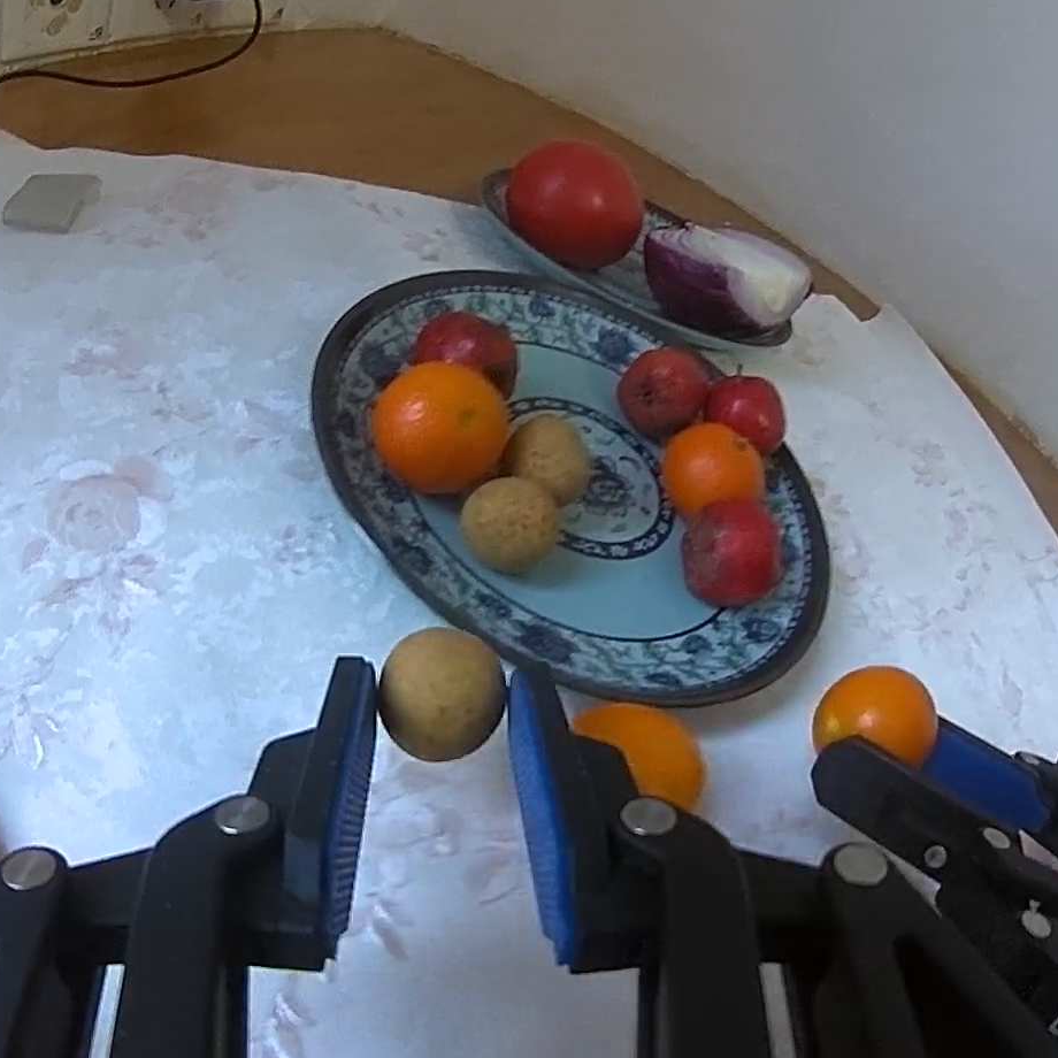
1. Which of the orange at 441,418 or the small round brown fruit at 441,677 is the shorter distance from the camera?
small round brown fruit
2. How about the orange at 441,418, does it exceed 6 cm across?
no
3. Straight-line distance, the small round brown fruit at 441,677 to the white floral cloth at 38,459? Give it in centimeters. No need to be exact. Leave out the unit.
13
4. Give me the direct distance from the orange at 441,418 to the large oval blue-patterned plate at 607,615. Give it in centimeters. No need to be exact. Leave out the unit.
7
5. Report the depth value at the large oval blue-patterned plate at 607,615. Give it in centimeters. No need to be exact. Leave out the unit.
18
